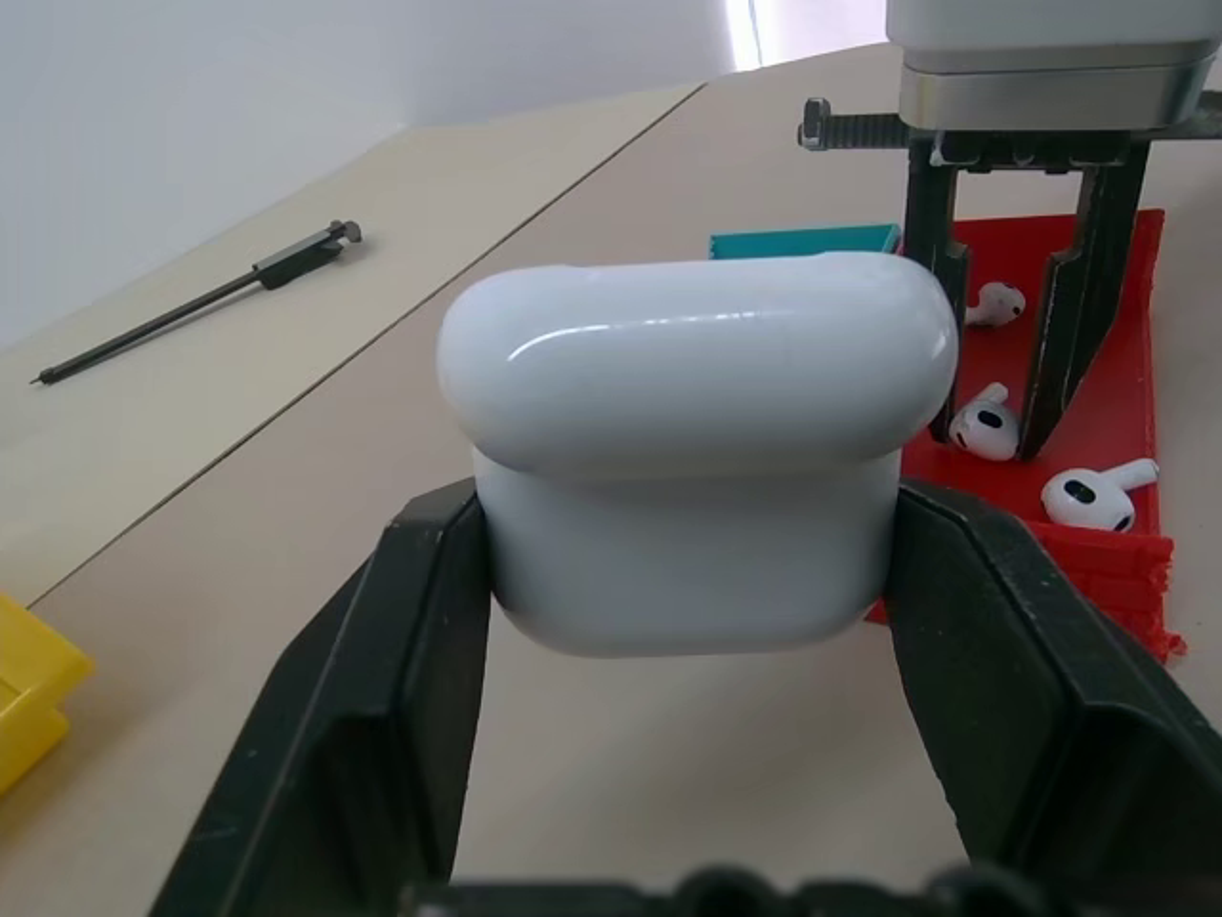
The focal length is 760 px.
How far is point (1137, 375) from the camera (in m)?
0.204
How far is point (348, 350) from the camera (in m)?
0.378
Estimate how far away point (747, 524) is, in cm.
8.4
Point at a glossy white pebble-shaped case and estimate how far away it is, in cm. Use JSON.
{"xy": [690, 430], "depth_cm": 7.1}
